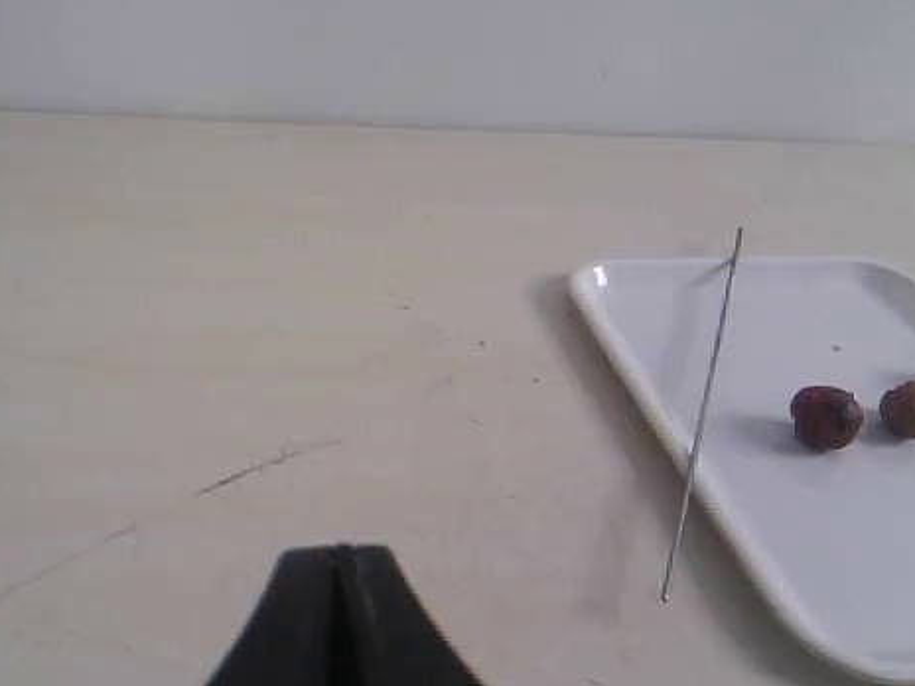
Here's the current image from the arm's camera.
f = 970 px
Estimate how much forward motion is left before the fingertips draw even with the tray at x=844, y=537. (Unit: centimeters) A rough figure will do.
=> 23 cm
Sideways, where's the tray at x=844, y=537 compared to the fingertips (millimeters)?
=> 198 mm right
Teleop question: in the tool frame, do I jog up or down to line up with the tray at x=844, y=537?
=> down
